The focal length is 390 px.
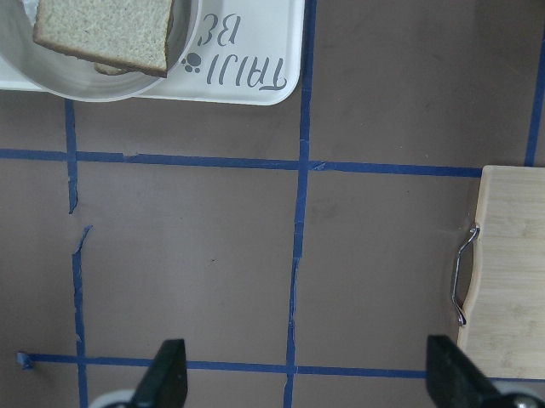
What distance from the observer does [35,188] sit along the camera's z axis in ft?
1.364

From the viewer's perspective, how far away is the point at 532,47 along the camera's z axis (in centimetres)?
39.1

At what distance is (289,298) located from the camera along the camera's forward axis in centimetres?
44.3

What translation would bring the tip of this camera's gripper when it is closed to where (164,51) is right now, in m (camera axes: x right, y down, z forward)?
(-0.104, -0.184, 0.164)

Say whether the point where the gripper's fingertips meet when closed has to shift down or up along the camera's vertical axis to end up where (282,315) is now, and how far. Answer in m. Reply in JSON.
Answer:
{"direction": "down", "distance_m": 0.070}

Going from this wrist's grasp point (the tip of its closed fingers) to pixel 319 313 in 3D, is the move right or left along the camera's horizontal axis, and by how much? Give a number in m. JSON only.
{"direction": "right", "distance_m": 0.037}

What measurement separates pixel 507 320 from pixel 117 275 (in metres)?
0.431

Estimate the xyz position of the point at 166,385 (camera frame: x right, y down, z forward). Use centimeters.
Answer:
(-3.4, 5.6, 12.0)

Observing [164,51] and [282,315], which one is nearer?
[164,51]

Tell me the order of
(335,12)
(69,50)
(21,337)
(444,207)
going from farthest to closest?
(21,337) → (444,207) → (335,12) → (69,50)

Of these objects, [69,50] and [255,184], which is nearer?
[69,50]

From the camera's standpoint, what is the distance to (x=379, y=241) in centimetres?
43.0

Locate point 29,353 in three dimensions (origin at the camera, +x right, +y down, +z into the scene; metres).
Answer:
(-0.289, 0.177, 0.456)

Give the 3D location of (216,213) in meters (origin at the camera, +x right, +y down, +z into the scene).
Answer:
(-0.066, 0.013, 0.425)

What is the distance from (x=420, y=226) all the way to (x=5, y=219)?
17.63 inches

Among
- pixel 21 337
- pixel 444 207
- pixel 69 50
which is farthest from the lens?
pixel 21 337

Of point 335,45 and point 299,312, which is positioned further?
point 299,312

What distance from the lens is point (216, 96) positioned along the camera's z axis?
400 mm

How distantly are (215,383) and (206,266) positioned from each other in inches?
5.76

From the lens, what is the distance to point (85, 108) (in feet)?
1.330

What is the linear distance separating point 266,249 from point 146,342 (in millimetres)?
177

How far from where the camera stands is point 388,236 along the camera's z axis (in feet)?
1.406

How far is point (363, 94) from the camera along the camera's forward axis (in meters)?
0.401

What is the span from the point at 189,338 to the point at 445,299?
0.965 ft

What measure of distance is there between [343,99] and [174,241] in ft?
0.772

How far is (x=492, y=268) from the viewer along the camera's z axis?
0.418 meters

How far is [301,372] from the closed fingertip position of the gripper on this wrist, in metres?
0.333
